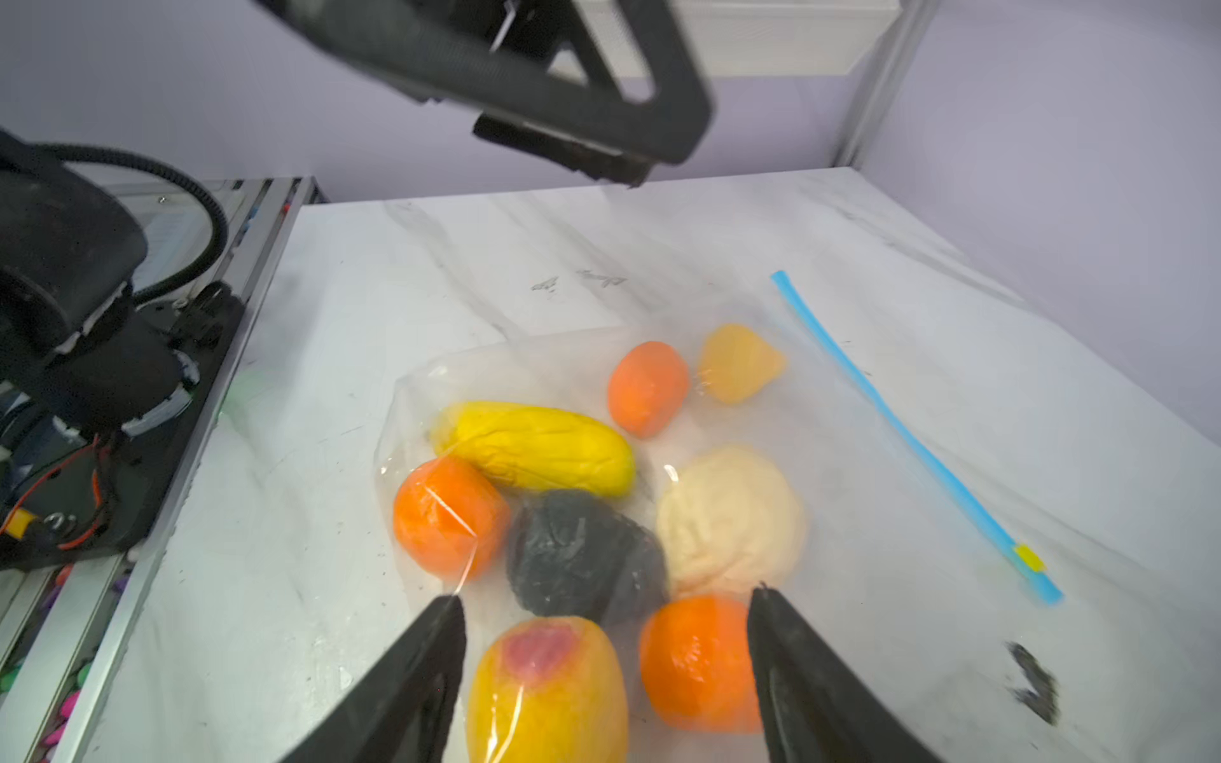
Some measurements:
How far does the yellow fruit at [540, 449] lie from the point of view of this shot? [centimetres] I'd estimate 24.0 cm.
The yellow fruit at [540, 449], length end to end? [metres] It's 0.119 m long.
